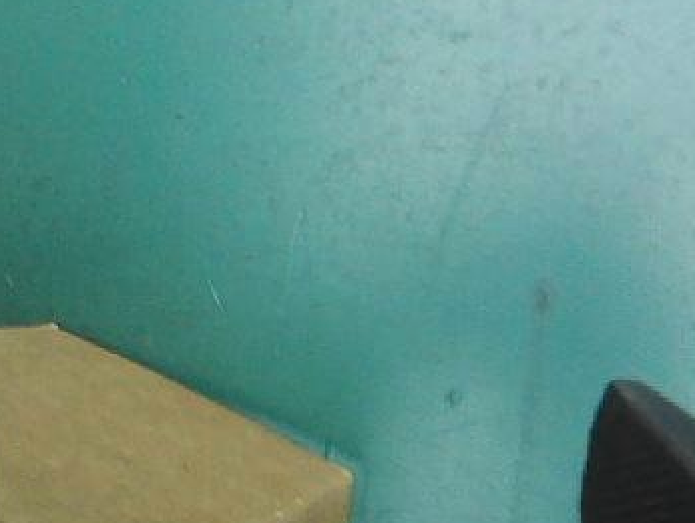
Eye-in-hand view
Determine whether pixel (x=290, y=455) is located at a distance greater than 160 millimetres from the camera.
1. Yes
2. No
1
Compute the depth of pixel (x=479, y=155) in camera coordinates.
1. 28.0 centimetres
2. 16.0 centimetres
1
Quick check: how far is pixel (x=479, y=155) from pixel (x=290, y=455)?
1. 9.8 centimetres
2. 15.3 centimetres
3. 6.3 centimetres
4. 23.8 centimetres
1
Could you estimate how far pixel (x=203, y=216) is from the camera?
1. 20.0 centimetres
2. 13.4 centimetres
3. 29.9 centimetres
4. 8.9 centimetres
3
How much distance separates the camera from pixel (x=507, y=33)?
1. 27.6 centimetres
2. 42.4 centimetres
1
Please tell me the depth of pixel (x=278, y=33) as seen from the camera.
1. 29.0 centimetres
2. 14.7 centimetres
1
